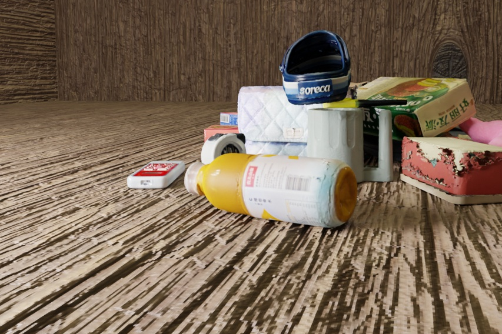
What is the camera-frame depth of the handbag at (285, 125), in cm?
88.7
